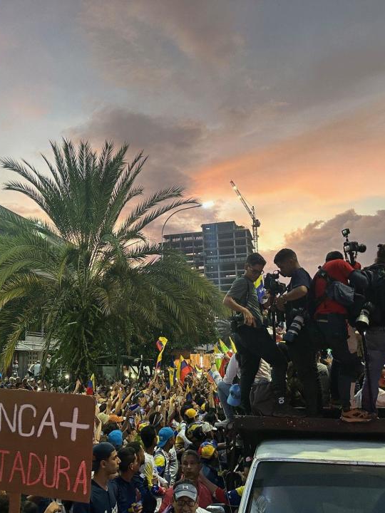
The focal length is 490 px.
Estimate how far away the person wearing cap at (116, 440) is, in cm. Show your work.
Edges: (118, 429), (118, 449)
Real size ≈ 22.2 cm
Size in the image = 449 - 429 = 20 px
Depth = focal length × real size / size in the image = 490 × 22.2 / 20 = 543.9 cm
